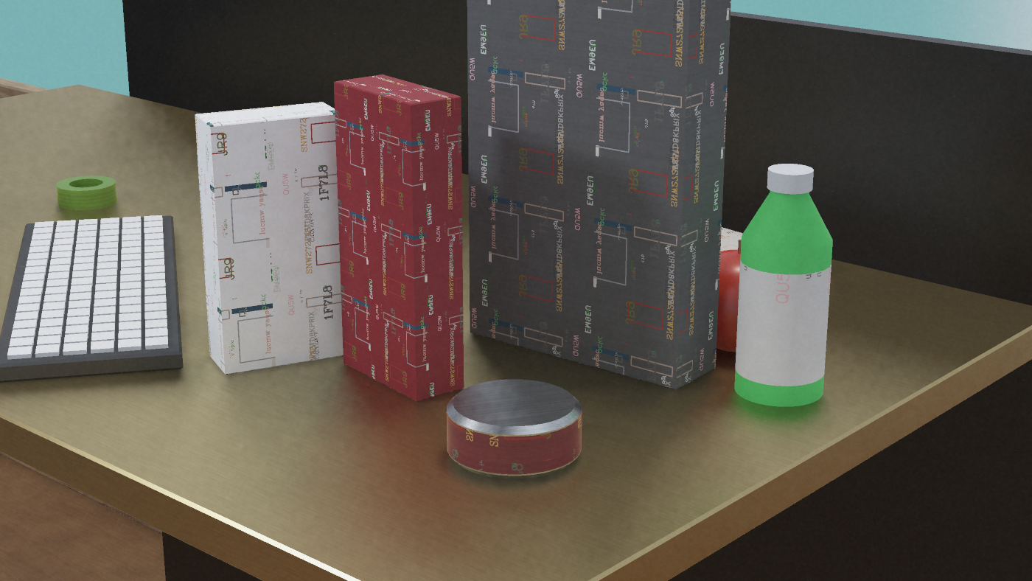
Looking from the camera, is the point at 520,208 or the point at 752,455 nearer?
the point at 752,455

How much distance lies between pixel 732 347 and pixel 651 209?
0.458ft

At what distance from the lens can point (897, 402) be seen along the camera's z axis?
3.734 ft

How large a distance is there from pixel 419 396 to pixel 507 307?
129mm

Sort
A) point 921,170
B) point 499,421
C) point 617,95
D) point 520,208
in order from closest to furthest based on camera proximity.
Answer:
point 499,421
point 617,95
point 520,208
point 921,170

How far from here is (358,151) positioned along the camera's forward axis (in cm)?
113.1

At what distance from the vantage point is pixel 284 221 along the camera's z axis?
3.835 ft

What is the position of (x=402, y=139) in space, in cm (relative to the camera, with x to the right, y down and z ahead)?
(-7.4, -9.8, 108.7)

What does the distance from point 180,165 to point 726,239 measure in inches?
24.24

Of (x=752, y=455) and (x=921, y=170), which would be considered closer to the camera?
(x=752, y=455)

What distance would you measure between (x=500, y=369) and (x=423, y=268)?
12.1 cm

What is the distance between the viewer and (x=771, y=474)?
1028 millimetres

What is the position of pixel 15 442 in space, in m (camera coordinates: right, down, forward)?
(-0.333, 0.101, 1.111)

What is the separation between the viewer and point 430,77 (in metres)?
1.83

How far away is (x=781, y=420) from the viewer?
1108 mm

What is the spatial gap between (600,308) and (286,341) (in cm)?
22.6

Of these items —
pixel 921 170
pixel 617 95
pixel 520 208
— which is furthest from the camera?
pixel 921 170

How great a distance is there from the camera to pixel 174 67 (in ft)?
7.01

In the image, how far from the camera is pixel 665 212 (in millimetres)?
1125

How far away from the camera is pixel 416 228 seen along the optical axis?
1.10 metres

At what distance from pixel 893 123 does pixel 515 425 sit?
0.61 metres

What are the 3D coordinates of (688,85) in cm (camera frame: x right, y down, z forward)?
(11.2, -13.4, 109.0)
